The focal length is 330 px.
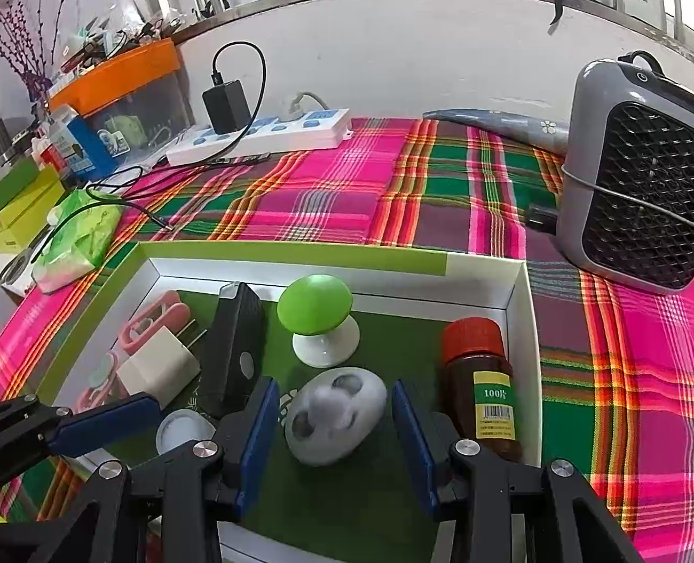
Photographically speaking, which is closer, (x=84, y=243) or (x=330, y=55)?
(x=84, y=243)

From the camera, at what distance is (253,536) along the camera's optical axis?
0.320 feet

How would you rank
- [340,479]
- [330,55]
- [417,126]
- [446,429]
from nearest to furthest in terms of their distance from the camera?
[446,429]
[340,479]
[417,126]
[330,55]

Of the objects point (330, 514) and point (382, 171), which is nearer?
point (330, 514)

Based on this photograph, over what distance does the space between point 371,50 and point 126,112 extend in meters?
0.43

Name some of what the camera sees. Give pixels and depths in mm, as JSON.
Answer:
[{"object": "shallow white-walled cardboard tray", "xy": [521, 287], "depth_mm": 133}, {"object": "smooth grey egg-shaped shell", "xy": [334, 415], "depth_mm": 103}, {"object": "glossy plaid cloth", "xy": [324, 180], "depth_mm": 286}]

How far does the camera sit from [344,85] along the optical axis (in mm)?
491

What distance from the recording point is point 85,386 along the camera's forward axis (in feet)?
0.50

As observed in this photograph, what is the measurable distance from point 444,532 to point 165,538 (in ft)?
0.32

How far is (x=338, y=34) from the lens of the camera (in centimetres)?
42.7

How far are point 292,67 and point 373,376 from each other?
0.57 m

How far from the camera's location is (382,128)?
0.37 metres

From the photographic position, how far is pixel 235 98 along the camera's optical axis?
0.35 meters

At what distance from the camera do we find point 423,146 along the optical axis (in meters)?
0.32

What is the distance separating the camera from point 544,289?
16.6cm

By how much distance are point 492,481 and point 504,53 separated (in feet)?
1.79

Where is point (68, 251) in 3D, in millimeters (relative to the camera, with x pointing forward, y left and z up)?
(227, 262, 34)

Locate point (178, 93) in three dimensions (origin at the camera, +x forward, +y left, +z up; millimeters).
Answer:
(526, 337, 393)
